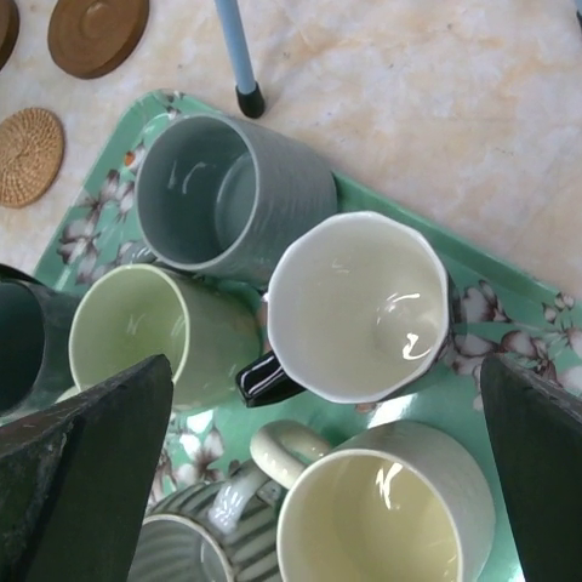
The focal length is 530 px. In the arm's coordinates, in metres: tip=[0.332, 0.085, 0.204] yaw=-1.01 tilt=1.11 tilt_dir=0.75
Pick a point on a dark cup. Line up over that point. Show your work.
Dark cup: at (9, 346)
Spot straight below the gripper: (434, 388)
Gap right in the image ≈ -0.302 m
Gap up in the image ≈ 0.029 m
Image right, in the arm's axes = (cos(yaw), sin(yaw)) = (cos(-1.01), sin(-1.01)) = (0.532, -0.847)
Image up, in the arm's axes = (-sin(yaw), cos(yaw)) = (0.847, 0.532)
Move = gap right × image right + gap up × image up = -0.302 × (0.532, -0.847) + 0.029 × (0.847, 0.532) = (-0.136, 0.271) m
New position = tip + move = (0.332, 0.085) + (-0.136, 0.271) = (0.196, 0.356) m
Length of the move = √((-0.136)² + 0.271²) = 0.303 m
Already lined up (within 0.02 m)? 0.303 ≥ 0.02, so no
